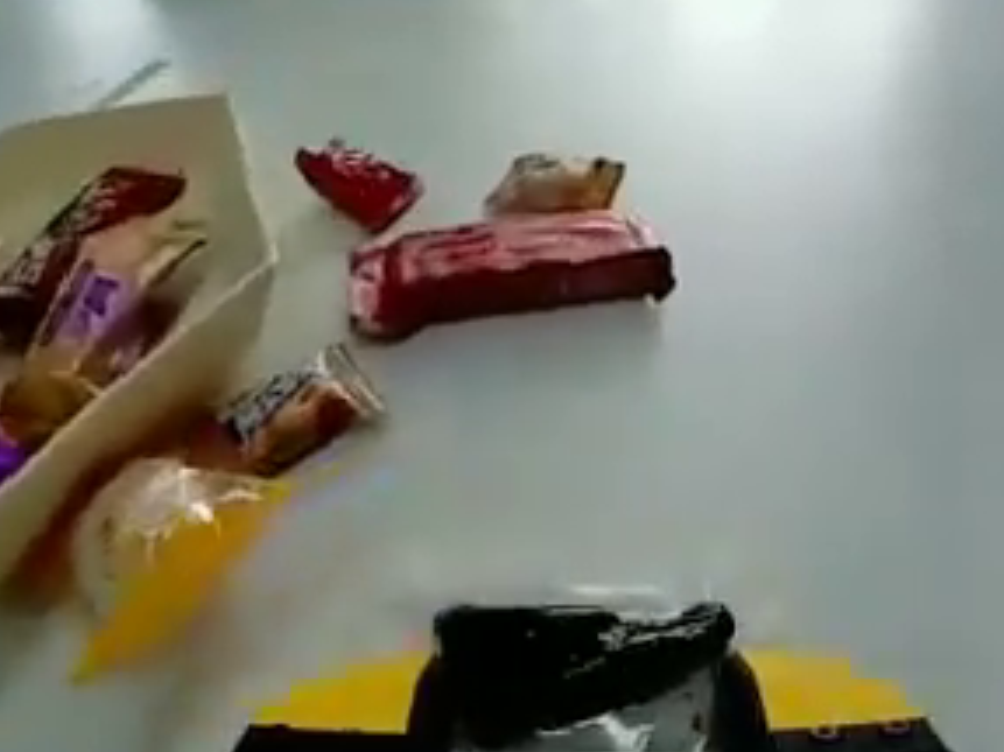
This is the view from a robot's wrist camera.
At full length, the red snack bar at [519, 264] measures close to eighty-two millimetres.
